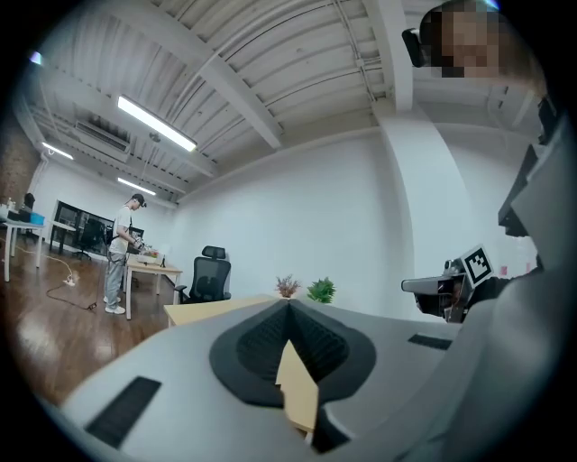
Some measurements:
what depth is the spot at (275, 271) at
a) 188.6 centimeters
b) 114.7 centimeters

a

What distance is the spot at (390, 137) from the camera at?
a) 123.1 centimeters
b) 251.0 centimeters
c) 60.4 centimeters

a

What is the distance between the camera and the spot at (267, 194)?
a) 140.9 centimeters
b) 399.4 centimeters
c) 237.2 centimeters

c

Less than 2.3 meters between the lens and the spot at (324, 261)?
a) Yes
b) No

a

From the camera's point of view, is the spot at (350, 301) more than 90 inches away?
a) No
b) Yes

a

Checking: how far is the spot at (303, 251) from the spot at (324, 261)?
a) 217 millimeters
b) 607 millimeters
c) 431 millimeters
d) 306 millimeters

d

